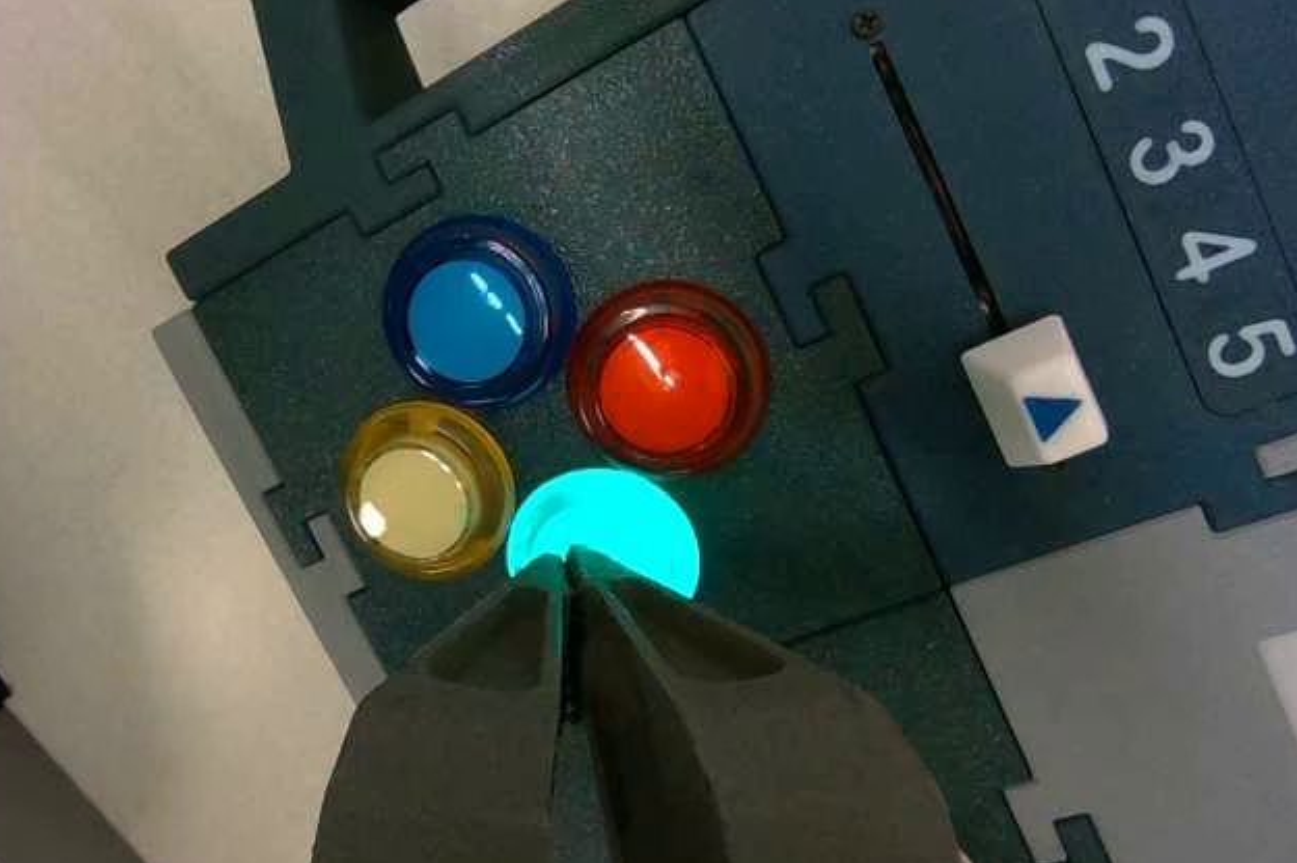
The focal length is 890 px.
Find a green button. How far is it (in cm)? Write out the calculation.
Location: (604, 523)
Edge pixels: (515, 514), (696, 539)
Span in pixels = sqrt((696 - 515)**2 + (539 - 514)**2) = 183 px
Physical span ~ 3.1 cm
Depth = focal length * physical span / span in pixels = 890 * 3.1 / 183 = 15.1 cm
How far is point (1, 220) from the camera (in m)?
0.270
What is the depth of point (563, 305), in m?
0.144
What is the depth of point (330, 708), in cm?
28.3
